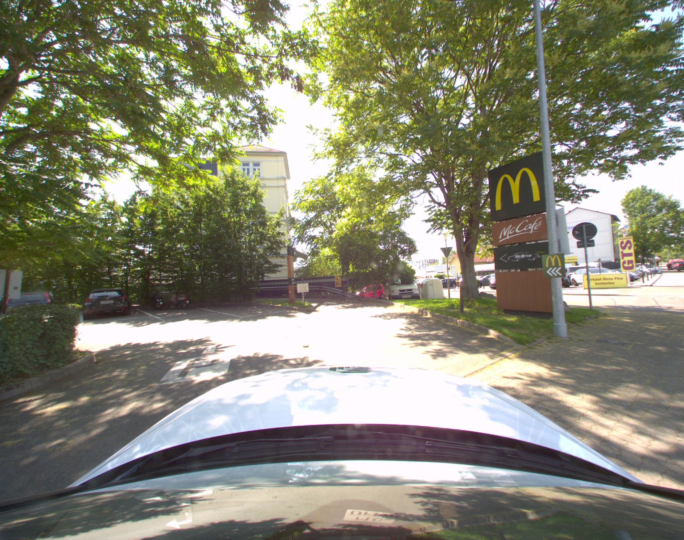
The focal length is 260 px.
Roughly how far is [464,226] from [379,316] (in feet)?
16.9

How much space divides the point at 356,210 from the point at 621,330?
8.01 m

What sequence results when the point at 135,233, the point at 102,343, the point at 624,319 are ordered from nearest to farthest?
the point at 624,319 < the point at 102,343 < the point at 135,233

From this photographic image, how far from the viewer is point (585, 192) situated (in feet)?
25.7

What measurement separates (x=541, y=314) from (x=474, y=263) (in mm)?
3220

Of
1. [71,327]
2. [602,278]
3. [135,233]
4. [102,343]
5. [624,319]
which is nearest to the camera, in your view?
[71,327]

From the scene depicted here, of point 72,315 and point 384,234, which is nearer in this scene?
point 72,315

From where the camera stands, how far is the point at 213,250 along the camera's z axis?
56.8ft

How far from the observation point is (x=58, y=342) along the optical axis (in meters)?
4.54

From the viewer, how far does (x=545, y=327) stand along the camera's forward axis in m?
5.90

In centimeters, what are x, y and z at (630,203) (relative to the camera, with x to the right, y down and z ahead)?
(5701, -1292, 5136)

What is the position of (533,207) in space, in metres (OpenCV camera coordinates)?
(5.01, -1.63, 6.86)

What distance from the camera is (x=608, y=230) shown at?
54.1m

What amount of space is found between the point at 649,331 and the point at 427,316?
5.08m

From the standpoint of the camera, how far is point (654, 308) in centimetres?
977

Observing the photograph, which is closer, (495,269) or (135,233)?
(495,269)

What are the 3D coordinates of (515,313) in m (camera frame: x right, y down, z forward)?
(4.85, 1.28, 7.37)

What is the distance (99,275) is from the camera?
16370 millimetres

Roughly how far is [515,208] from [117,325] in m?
15.3

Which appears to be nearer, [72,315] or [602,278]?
[72,315]

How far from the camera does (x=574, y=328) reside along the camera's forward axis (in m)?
6.17

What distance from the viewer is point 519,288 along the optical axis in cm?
719

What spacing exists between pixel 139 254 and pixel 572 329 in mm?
19689
